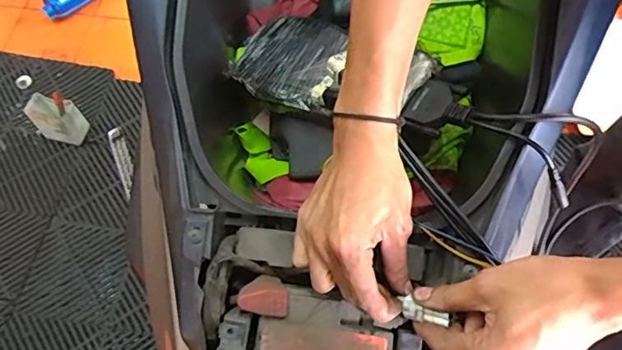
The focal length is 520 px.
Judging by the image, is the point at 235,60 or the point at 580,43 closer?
the point at 580,43

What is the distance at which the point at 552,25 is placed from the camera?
1.396ft

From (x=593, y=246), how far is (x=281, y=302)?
0.621 m

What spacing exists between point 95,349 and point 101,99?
58.5 centimetres

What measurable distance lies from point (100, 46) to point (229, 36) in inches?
33.85

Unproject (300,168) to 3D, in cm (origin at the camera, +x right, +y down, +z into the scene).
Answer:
(-1.1, -0.6, 53.9)

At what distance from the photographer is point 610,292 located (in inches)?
12.09

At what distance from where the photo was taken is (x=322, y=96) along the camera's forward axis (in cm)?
47.4

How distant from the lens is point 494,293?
34.5 centimetres

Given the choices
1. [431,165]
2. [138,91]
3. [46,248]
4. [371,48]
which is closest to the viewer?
[371,48]

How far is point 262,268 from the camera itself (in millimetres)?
437

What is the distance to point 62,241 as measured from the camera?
1111mm

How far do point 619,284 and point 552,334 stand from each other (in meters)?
0.049

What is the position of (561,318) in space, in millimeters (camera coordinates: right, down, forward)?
(152, 87, 318)

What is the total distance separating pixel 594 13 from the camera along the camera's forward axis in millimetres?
433

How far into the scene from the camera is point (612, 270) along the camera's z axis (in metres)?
0.313

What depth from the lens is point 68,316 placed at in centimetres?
103.7

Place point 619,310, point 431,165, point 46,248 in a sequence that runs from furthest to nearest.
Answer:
point 46,248
point 431,165
point 619,310

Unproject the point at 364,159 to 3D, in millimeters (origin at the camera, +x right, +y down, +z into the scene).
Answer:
(38, -11, 378)

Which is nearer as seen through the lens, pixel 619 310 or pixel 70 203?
pixel 619 310

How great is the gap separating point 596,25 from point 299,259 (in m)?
0.313

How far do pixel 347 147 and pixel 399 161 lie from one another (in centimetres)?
4.1

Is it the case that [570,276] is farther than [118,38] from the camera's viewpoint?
No
